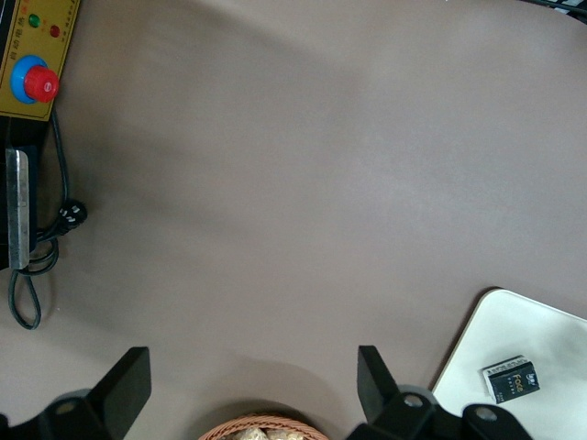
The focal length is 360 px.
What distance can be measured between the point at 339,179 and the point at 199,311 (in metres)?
0.29

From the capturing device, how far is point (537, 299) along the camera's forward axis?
1.717 feet

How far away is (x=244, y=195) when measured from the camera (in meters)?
0.51

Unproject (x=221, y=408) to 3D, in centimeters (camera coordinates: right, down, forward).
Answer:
(-12.0, 29.5, 56.8)

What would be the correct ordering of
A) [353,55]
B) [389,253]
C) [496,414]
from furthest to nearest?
[389,253] → [353,55] → [496,414]

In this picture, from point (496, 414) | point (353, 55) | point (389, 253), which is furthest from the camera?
point (389, 253)

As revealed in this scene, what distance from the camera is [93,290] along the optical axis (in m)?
0.54

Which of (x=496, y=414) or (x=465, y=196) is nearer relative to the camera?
(x=496, y=414)

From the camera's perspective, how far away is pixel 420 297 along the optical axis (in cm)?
52.8

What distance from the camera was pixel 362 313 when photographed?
53.5 cm

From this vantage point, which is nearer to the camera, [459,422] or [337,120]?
[459,422]

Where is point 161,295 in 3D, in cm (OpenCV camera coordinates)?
(-20.4, 10.8, 53.9)

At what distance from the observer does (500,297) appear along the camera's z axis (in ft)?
1.70

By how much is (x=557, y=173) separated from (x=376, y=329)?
338 millimetres

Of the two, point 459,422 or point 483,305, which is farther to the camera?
point 483,305

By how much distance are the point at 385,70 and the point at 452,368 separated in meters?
0.45

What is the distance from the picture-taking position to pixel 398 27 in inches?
18.37

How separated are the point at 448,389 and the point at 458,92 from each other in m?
0.44

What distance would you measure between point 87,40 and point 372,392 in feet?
1.86

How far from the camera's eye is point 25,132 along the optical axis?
0.46m

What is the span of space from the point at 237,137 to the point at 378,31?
0.23 meters

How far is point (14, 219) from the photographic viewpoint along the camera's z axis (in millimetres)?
437

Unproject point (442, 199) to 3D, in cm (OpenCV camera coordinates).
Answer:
(20.8, -3.6, 50.4)
